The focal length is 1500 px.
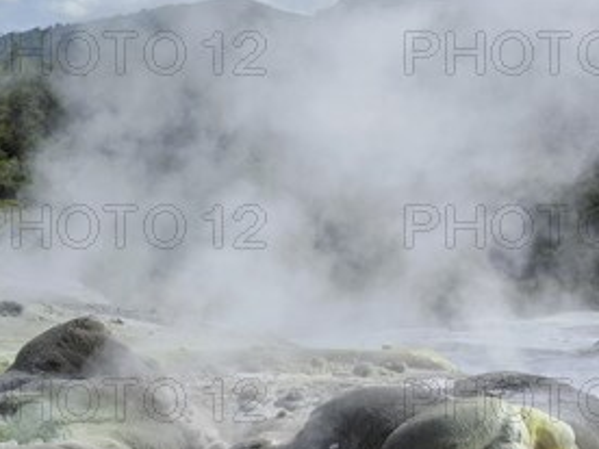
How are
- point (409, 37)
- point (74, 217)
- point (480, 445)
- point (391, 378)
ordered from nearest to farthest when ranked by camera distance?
point (480, 445) → point (391, 378) → point (409, 37) → point (74, 217)

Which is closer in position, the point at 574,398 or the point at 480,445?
the point at 480,445

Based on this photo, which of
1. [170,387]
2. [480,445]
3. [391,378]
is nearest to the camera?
[480,445]

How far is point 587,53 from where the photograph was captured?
20.0 m

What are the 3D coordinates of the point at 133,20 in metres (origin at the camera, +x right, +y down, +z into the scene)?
(-1.95, -2.39, 17.65)

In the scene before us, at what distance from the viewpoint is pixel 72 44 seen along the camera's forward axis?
760 inches

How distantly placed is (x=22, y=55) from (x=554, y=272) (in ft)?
35.1

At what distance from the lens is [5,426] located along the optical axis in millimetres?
7647

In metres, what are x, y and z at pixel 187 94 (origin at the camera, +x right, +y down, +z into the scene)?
(-1.25, -1.46, 16.89)

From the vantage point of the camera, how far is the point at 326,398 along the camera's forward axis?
9.15 metres

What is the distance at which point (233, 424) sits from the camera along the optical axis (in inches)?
341

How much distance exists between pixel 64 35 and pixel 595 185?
7309 millimetres

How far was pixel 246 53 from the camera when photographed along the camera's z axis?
51.7 ft

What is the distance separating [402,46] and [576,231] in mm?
5864

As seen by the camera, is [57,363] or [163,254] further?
[163,254]

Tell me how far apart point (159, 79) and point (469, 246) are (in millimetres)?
4249

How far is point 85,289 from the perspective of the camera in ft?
53.1

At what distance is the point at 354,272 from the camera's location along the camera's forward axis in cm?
1675

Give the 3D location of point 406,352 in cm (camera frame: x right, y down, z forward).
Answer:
(83, 99, 1174)

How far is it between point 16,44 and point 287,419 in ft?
63.0

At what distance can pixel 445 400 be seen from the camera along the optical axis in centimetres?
727

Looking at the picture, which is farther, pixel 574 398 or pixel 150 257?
pixel 150 257

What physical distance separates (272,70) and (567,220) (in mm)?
5934
